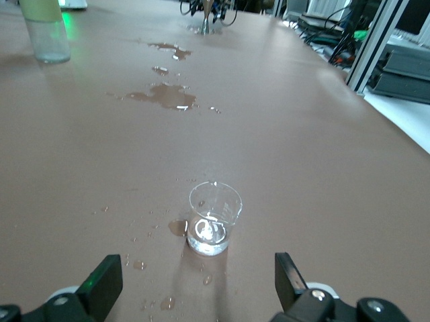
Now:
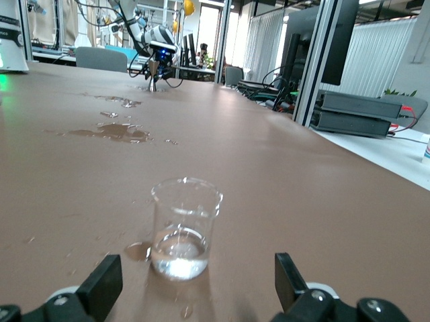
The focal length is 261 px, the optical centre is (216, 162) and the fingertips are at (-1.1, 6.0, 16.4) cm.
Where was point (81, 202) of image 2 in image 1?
[138, 177]
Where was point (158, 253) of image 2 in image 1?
[191, 233]
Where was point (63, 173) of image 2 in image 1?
[123, 145]
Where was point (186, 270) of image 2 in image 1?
[210, 250]
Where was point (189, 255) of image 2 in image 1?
[214, 238]
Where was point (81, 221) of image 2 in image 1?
[138, 196]
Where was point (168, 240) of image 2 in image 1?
[200, 224]
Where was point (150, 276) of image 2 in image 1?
[185, 249]
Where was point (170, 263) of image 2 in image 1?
[199, 243]
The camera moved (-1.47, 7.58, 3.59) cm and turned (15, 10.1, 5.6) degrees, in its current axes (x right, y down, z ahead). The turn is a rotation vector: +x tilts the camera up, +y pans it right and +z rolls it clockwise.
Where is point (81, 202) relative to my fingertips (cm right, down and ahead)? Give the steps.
Match in image 1: (138, 177)
Lens distortion: small
Without the rotation = (138, 177) rotated by (-15, -10.1, -5.6) degrees = (84, 264)
Parallax in y = 264 - 202 = 62 px
Pixels from centre = 264 - 162 = 102 px
Depth = (focal length * move down - pixels from centre * move ahead) / parallax = (261 * 7.58 - 102 * 3.59) / 62 = (1978.38 - 366.18) / 62 = 1612.2 / 62 = 26.0 cm
Right of the camera ≈ -13.6 cm
Down from the camera ≈ 4.0 cm
From the fingertips = (right, down, depth) - fingertips = (-13.6, 4.0, 26.0) - (-1.1, 6.0, 16.4) = (-12.5, -2.0, 9.6) cm
Would closing now pinch that exact spot? no
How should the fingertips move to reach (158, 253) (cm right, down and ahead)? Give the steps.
Match in image 1: (191, 233)
Lens distortion: small
Without the rotation = (191, 233) rotated by (-15, -10.1, -5.6) degrees = (149, 323)
Parallax in y = 323 - 253 = 70 px
Pixels from centre = 323 - 162 = 161 px
Depth = (focal length * move down - pixels from centre * move ahead) / parallax = (261 * 7.58 - 161 * 3.59) / 70 = (1978.38 - 577.99) / 70 = 1400.39 / 70 = 20.0 cm
Right of the camera = (x - centre x) * depth / focal length = (158 - 216) * 20.0 / 261 = -4.4 cm
Down from the camera = (y - centre y) * depth / focal length = (253 - 162) * 20.0 / 261 = 7.0 cm
From the fingertips = (right, down, depth) - fingertips = (-4.4, 7.0, 20.0) - (-1.1, 6.0, 16.4) = (-3.3, 1.0, 3.6) cm
Would closing now pinch that exact spot? no
